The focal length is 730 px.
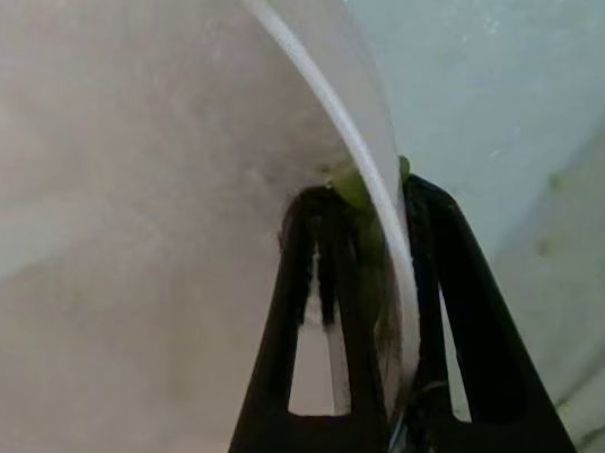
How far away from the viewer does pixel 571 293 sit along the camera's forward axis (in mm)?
356

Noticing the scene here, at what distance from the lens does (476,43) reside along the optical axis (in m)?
0.34

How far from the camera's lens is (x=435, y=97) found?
0.35 metres

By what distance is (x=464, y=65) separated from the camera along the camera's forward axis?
0.34 meters

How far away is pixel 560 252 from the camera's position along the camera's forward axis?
1.158ft

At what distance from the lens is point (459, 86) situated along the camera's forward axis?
13.56 inches

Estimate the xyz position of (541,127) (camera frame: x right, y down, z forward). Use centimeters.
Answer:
(11.1, -4.6, 33.8)

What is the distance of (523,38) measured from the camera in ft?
1.07

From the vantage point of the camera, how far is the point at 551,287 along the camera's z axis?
14.20 inches

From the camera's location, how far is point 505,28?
32.9 cm
